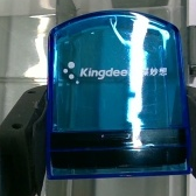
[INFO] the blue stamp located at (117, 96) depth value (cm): 8
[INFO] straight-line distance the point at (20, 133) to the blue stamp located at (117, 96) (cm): 3
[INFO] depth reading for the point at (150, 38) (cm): 9
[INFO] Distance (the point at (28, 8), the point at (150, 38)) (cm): 11
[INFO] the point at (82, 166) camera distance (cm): 8
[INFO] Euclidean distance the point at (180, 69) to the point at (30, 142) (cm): 5
